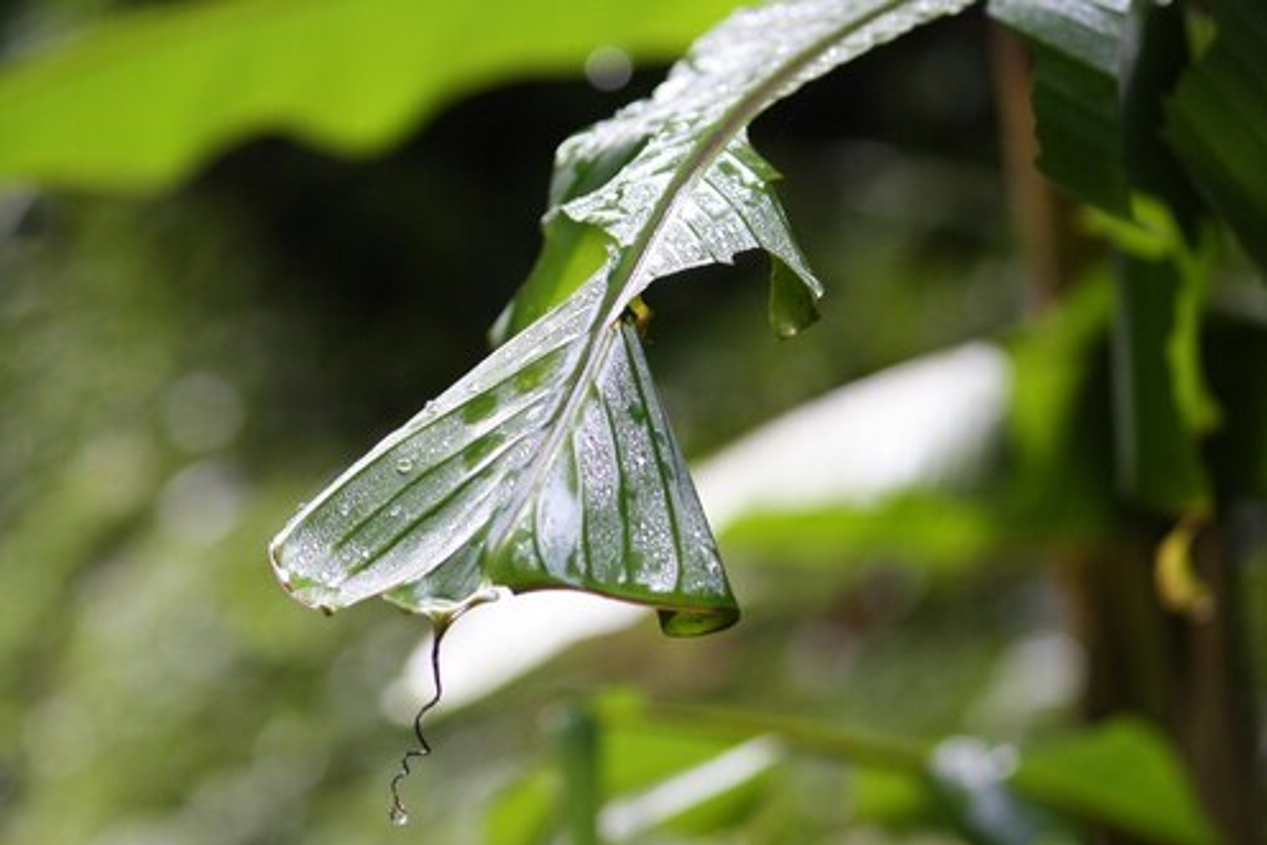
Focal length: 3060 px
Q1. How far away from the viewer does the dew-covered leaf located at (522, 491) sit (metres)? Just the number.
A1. 1.074

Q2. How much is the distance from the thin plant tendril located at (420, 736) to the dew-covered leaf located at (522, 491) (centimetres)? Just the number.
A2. 11.5

